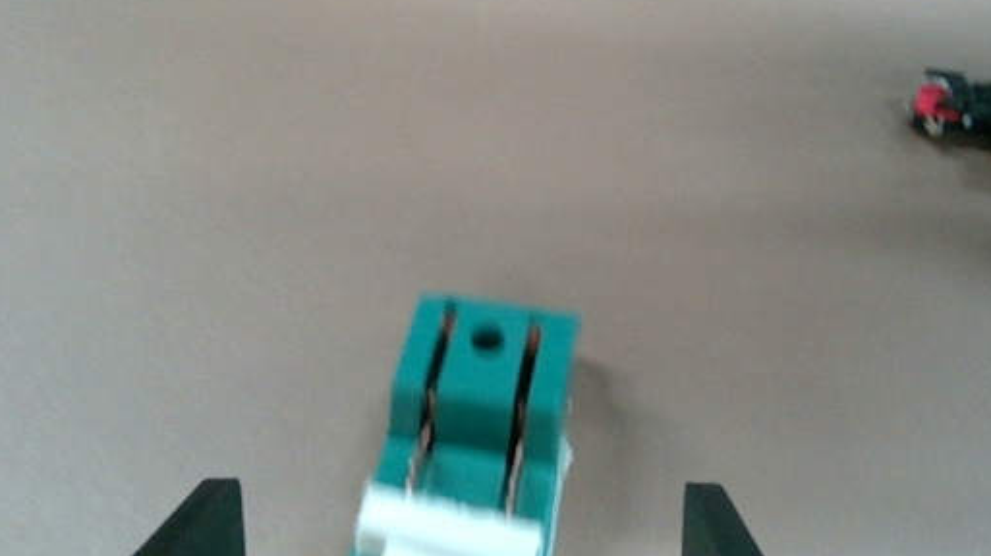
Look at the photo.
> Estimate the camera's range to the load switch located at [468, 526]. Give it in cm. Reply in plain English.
By my estimate, the load switch located at [468, 526] is 15.6 cm from the camera.
